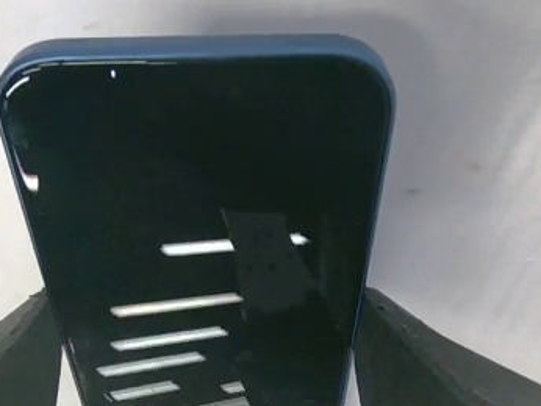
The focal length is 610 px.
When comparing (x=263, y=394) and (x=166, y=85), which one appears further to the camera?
(x=263, y=394)

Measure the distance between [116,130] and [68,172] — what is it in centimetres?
1.4

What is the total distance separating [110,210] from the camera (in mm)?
120

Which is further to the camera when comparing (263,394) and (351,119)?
(263,394)

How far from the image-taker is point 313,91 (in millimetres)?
108

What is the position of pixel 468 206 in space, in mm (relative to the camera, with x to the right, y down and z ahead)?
(52, 1, 165)

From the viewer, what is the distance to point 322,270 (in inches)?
5.17

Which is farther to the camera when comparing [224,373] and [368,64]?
[224,373]

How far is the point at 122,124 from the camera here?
110mm

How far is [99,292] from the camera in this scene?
13.2cm

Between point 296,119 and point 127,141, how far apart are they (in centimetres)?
3.1

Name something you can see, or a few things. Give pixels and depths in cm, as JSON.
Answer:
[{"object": "phone", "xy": [199, 241], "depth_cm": 12.5}]

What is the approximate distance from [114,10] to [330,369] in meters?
0.115

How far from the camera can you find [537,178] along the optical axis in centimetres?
16.0

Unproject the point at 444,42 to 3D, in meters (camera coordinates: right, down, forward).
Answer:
(0.043, -0.039, 0.156)

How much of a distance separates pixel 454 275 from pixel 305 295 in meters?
0.055

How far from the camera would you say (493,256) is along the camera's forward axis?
0.167m

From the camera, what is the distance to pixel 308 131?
113mm
